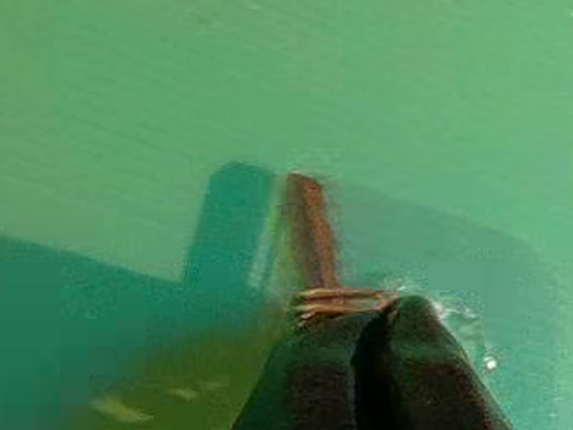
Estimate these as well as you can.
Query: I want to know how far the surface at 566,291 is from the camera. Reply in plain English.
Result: About 12.6 cm.
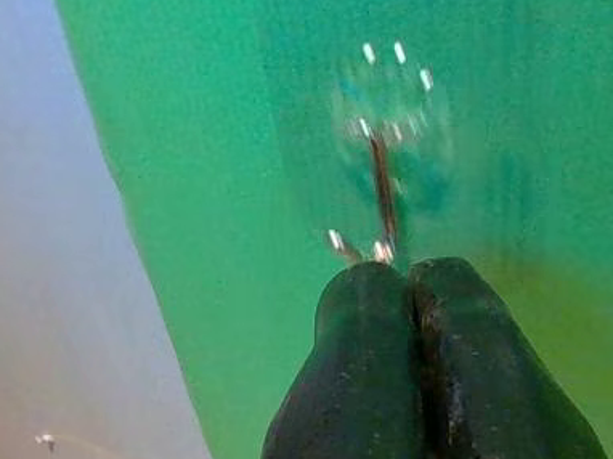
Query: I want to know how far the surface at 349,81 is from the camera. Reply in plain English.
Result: About 12.0 cm.
